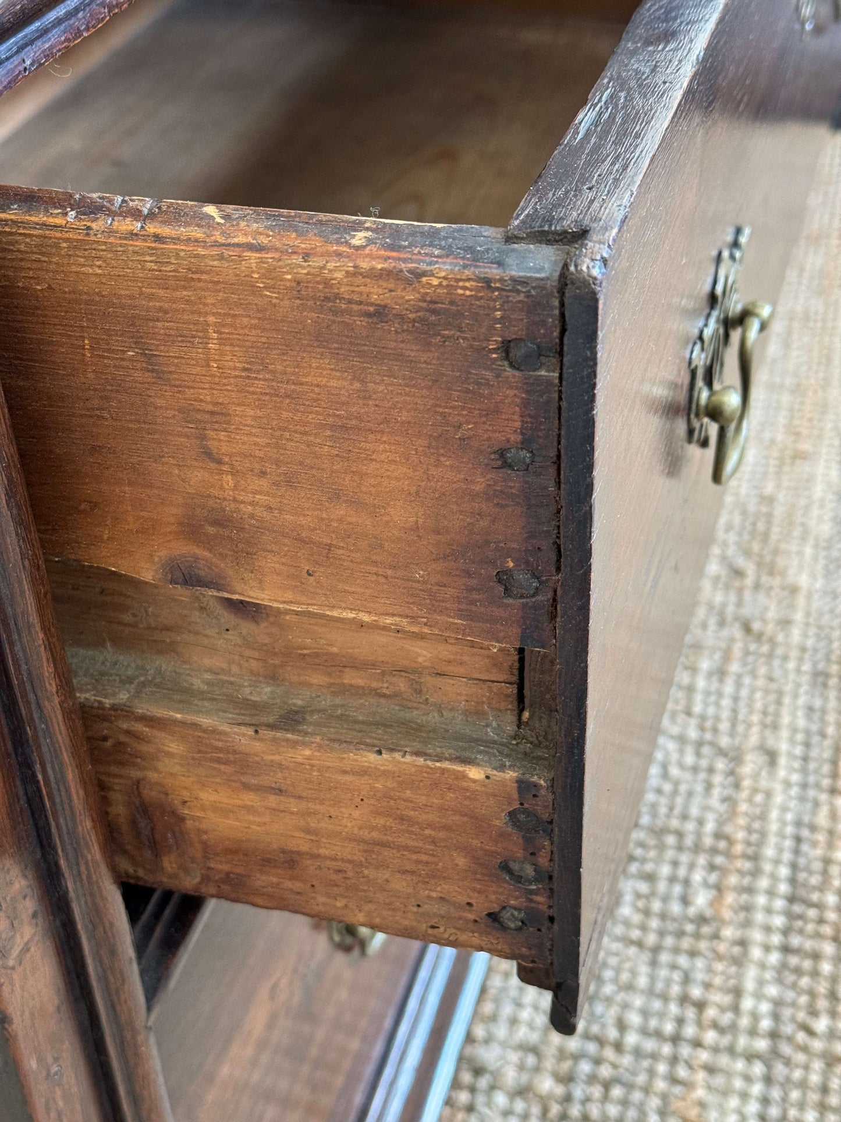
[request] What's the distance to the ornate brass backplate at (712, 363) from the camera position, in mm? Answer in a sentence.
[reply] The camera is separated from the ornate brass backplate at (712, 363) by 561 millimeters.
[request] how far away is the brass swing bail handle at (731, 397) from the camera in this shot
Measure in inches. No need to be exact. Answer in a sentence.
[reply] The z-distance from the camera to the brass swing bail handle at (731, 397) is 21 inches.
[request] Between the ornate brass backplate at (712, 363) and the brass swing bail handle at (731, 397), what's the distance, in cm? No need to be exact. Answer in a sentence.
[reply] The Euclidean distance from the ornate brass backplate at (712, 363) to the brass swing bail handle at (731, 397) measures 3 centimeters.
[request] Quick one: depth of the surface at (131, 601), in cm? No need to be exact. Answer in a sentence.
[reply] The estimated depth of the surface at (131, 601) from the camera is 51 centimeters.
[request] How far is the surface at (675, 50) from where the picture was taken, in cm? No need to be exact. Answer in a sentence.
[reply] The distance between the lens and the surface at (675, 50) is 47 centimeters.
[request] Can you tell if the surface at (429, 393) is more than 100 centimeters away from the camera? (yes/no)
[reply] No.
